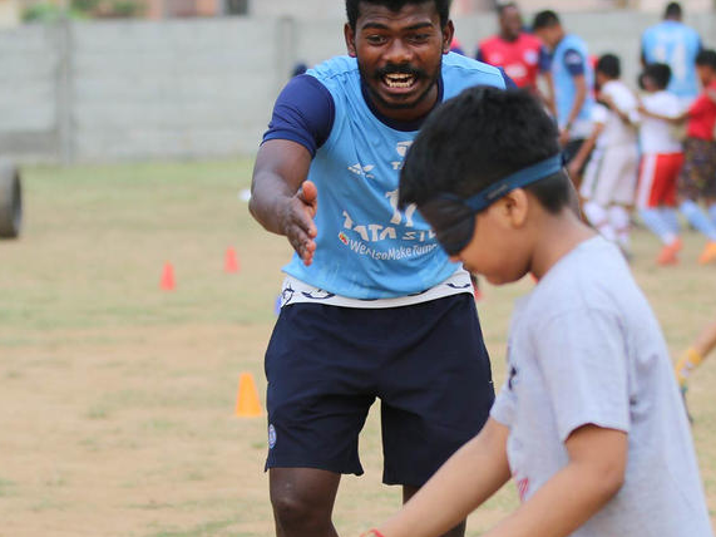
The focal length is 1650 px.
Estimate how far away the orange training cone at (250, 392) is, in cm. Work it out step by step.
Endpoints: (248, 372), (248, 418)
Real size ~ 23.5 cm
Apparent size = 418 - 372 = 46 px
Depth = focal length * real size / apparent size = 1650 * 23.5 / 46 = 842.9 cm
